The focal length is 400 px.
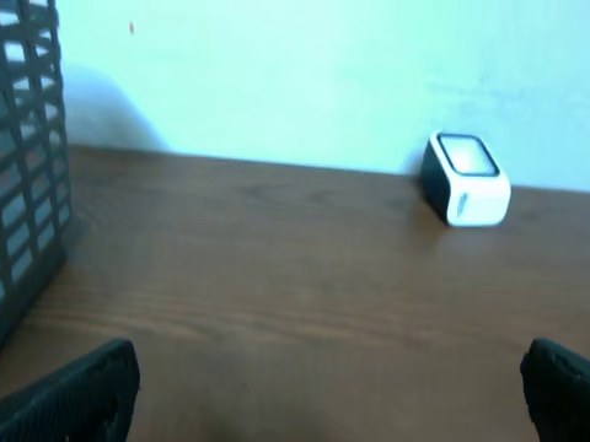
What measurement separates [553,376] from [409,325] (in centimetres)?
28.8

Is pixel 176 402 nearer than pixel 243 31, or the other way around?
pixel 176 402

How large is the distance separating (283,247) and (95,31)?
38.0 cm

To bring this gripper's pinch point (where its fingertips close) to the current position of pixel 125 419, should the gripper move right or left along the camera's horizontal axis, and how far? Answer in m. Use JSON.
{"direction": "left", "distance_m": 0.047}

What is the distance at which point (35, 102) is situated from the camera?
0.299 m

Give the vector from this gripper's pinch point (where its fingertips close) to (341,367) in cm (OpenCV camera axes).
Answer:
(2.9, 8.0, 21.3)

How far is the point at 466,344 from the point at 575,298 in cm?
16.2

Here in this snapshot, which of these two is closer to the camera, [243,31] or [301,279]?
[301,279]

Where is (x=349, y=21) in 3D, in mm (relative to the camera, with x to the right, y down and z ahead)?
(72, -263, 519)

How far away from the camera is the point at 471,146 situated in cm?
52.4

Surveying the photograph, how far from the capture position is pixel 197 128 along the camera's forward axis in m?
0.603

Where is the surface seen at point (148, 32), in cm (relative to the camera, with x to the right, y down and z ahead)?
(-19.0, -24.5, 53.3)

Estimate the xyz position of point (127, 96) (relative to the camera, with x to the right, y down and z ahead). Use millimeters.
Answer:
(-234, -175, 579)

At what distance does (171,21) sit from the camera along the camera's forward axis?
1.722ft

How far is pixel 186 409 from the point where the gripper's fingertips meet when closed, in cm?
21.5

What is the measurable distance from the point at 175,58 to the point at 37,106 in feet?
0.930

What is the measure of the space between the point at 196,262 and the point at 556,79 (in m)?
0.559

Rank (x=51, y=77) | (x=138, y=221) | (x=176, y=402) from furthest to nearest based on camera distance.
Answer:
1. (x=138, y=221)
2. (x=51, y=77)
3. (x=176, y=402)

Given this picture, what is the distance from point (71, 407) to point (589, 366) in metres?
0.100

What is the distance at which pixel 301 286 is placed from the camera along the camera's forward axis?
385mm

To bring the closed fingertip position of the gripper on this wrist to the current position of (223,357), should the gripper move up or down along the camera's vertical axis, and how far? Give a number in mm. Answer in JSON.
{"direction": "down", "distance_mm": 71}

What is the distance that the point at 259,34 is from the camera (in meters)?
0.531

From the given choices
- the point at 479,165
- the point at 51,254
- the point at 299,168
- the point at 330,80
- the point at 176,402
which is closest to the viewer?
the point at 176,402

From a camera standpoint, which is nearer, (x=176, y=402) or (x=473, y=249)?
(x=176, y=402)

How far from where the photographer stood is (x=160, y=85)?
570mm

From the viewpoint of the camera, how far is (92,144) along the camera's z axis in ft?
2.029

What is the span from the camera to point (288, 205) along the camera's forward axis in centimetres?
51.6
